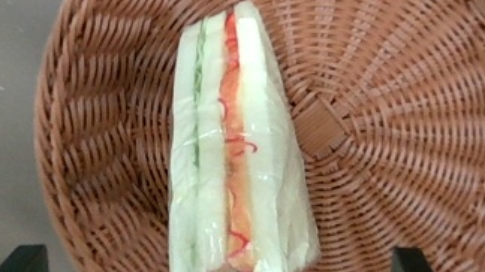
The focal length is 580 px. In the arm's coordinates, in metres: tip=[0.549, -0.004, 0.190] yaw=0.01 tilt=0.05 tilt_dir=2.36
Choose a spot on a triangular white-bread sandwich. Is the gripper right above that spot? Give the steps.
Triangular white-bread sandwich: at (235, 157)
Going straight down, the gripper lands at: (246, 162)
Error right in the image ~ -0.005 m
Error up in the image ~ 0.001 m
Image right, in the arm's axes = (cos(yaw), sin(yaw)) = (cos(0.01), sin(0.01)) = (1.000, 0.010)
Image up, in the arm's axes = (-sin(yaw), cos(yaw)) = (-0.010, 1.000)
Move = error right * image right + error up * image up = -0.005 * (1.000, 0.010) + 0.001 * (-0.010, 1.000) = (-0.005, 0.001) m
Goal = tip + move = (0.549, -0.004) + (-0.005, 0.001) = (0.544, -0.003) m
Distance to move = sqrt((-0.005)**2 + 0.001**2) = 0.005 m
Lined up (within 0.02 m)? 0.005 < 0.02, so yes
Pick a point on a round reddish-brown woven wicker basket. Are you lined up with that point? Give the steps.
Round reddish-brown woven wicker basket: at (443, 48)
Going straight down, the gripper lands at: (246, 162)
Error right in the image ~ 0.105 m
Error up in the image ~ 0.042 m
Image right, in the arm's axes = (cos(yaw), sin(yaw)) = (cos(0.01), sin(0.01)) = (1.000, 0.010)
Image up, in the arm's axes = (-sin(yaw), cos(yaw)) = (-0.010, 1.000)
Move = error right * image right + error up * image up = 0.105 * (1.000, 0.010) + 0.042 * (-0.010, 1.000) = (0.105, 0.043) m
Goal = tip + move = (0.549, -0.004) + (0.105, 0.043) = (0.654, 0.039) m
Distance to move = sqrt(0.105**2 + 0.043**2) = 0.113 m
Lined up (within 0.02 m)? 0.113 >= 0.02, so no
